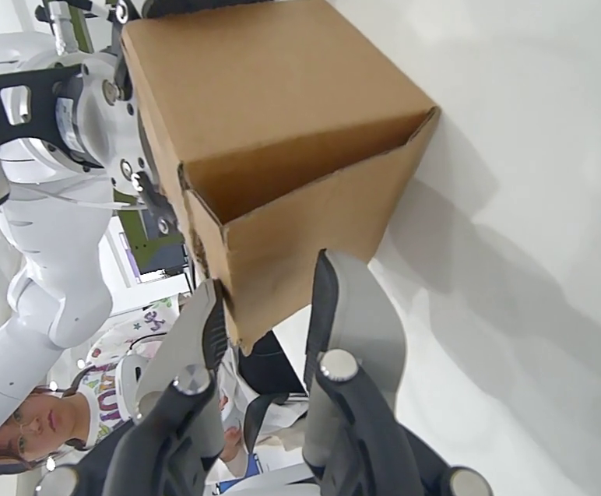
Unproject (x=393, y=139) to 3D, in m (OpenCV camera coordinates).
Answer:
(0.028, -0.034, 0.119)

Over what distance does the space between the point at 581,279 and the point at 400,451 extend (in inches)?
2.38

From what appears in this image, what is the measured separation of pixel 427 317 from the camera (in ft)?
0.501

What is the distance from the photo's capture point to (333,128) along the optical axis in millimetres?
106

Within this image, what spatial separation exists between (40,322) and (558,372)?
54.2 cm

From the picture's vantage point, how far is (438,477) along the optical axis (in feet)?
0.231

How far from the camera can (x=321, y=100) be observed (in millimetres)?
113

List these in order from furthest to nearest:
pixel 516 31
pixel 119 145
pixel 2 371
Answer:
pixel 2 371, pixel 119 145, pixel 516 31

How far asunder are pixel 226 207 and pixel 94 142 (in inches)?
5.02

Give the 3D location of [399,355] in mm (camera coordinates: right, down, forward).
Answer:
(24, 27, 92)

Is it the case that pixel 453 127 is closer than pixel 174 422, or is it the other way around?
pixel 174 422

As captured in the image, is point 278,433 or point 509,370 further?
point 278,433

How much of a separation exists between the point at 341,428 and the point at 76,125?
0.196m

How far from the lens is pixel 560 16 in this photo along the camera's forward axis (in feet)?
0.258

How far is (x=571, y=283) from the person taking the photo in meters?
0.091

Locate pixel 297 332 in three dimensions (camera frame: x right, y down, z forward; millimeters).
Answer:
(-5, 84, 371)

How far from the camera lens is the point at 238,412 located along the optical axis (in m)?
0.792

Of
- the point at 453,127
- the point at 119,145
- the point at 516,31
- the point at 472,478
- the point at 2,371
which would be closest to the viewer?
the point at 472,478

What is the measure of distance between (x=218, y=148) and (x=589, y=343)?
106mm

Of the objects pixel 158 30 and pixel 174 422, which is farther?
pixel 158 30

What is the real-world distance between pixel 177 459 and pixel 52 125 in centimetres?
20.0

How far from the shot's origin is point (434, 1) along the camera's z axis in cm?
10.8

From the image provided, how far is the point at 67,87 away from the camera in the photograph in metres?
0.193
